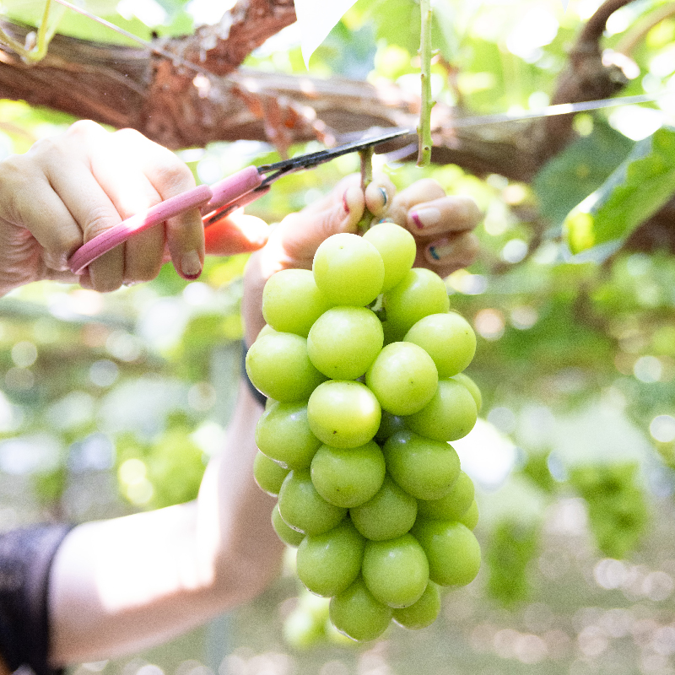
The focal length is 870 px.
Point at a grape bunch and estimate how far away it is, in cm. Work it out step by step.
Location: (367, 429)
Opposite edges: (350, 236), (384, 628)
Size in the image = √((384 − 350)² + (628 − 236)²) = 393 px
Actual size ≈ 16.6 cm
Distance = focal length × actual size / size in the image = 870 × 16.6 / 393 = 36.7 cm
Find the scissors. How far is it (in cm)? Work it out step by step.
Location: (218, 197)
Opposite edges: (68, 261), (410, 129)
Size in the image = √((410 − 68)² + (261 − 129)²) = 367 px
Actual size ≈ 16.4 cm
Distance = focal length × actual size / size in the image = 870 × 16.4 / 367 = 38.9 cm
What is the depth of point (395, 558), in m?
0.362
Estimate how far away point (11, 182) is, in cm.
38.0
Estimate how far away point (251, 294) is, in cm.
50.7
